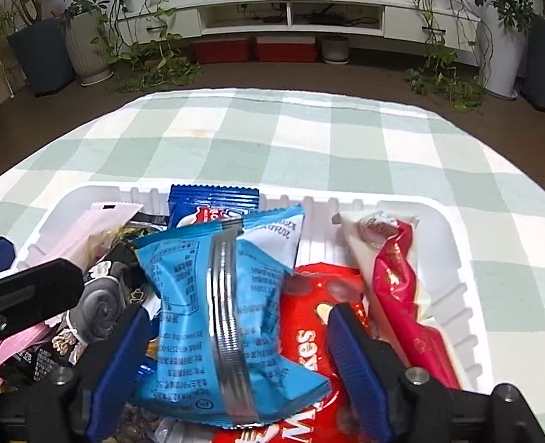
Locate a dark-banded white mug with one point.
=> I'd need a view that shows the dark-banded white mug, and this one doesn't.
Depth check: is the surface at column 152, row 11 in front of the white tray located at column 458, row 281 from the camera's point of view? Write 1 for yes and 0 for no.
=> 0
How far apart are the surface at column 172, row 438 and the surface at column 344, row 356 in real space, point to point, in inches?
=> around 3.8 in
